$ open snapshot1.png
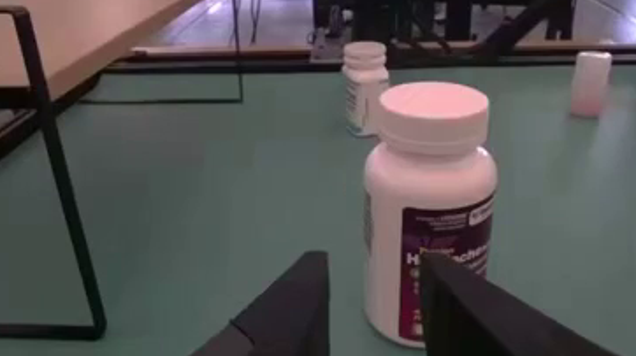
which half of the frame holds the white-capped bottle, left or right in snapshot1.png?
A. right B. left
A.
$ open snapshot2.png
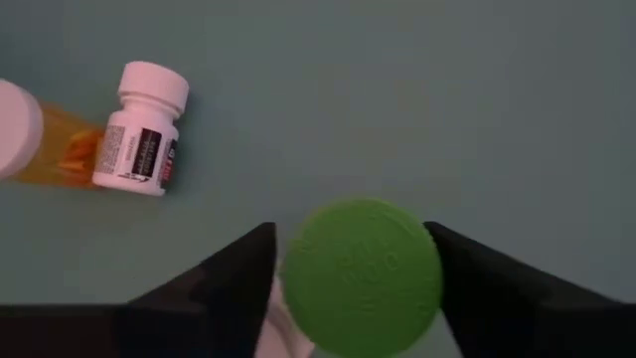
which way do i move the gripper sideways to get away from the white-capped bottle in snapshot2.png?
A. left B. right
B.
